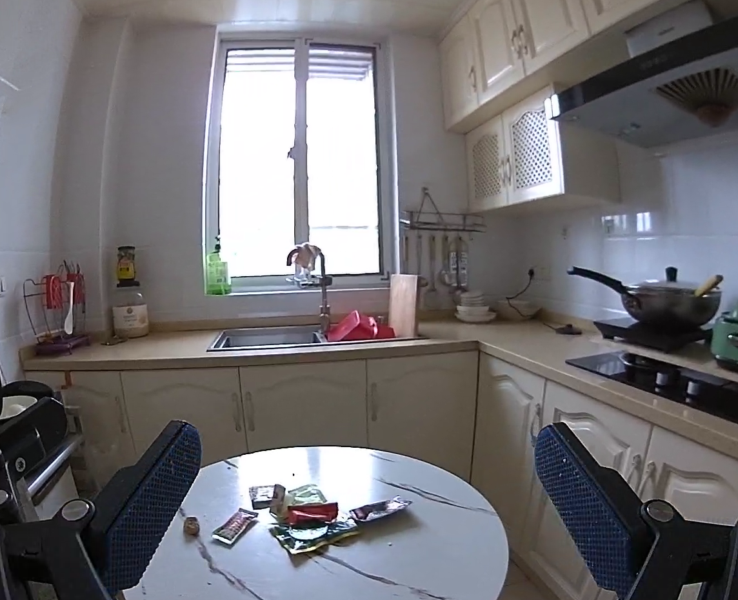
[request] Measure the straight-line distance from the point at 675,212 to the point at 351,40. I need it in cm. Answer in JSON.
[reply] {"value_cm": 187.4}
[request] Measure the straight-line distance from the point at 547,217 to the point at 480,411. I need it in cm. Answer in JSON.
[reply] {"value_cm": 106.6}
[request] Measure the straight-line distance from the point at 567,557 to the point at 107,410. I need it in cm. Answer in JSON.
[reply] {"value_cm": 156.3}
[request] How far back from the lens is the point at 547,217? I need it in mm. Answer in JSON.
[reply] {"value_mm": 1861}
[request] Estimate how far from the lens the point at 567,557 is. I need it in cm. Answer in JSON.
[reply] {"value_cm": 88.7}
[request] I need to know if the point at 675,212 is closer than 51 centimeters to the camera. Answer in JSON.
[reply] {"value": false}
